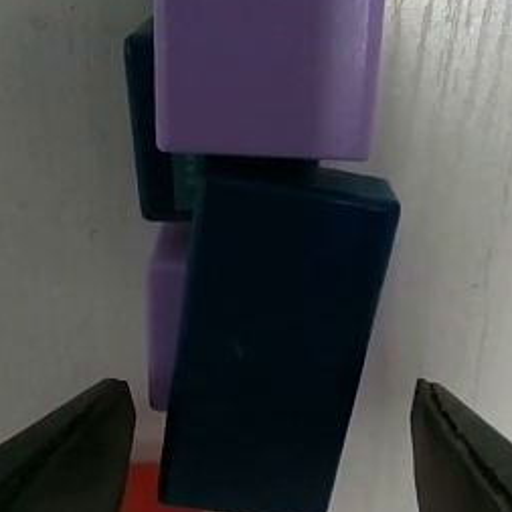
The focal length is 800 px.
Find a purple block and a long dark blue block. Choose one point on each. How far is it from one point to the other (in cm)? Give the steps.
Purple block: pixel (270, 9), depth ≈ 10.2 cm
Long dark blue block: pixel (292, 245), depth ≈ 11.6 cm
Difference across the image ≈ 3.0 cm
Depth difference = 11.6 − 10.2 = 1.4 cm
Total distance = √(difference across the image² + depth difference²) = √(3.0² + 1.4²) = 3.3 cm
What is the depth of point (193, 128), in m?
0.108
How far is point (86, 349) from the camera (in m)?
0.172
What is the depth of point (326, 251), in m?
0.117
